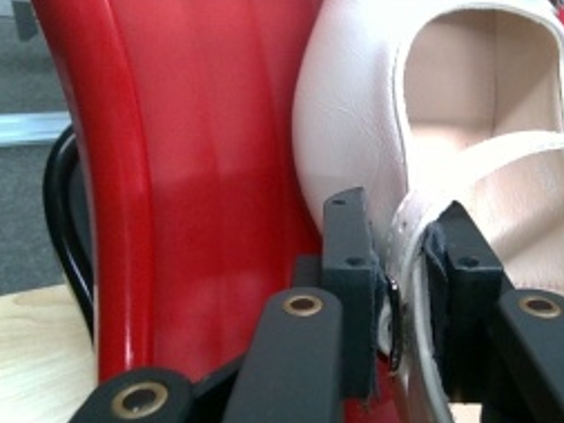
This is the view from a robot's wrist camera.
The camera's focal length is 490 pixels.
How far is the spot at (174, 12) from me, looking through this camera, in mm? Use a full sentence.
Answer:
The camera sees the spot at (174, 12) at a depth of 126 mm.
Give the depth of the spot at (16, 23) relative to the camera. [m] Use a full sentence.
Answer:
The spot at (16, 23) lies at roughly 1.404 m from the camera.
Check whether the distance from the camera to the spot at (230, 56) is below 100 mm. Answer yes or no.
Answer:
no
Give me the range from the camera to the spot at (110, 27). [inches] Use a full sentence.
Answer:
The z-distance from the camera to the spot at (110, 27) is 4.6 in.
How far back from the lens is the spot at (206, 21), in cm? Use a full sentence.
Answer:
The camera is separated from the spot at (206, 21) by 13.1 cm.
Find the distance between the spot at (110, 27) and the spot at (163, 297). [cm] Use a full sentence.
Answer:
Between the spot at (110, 27) and the spot at (163, 297), the distance is 6.6 cm.
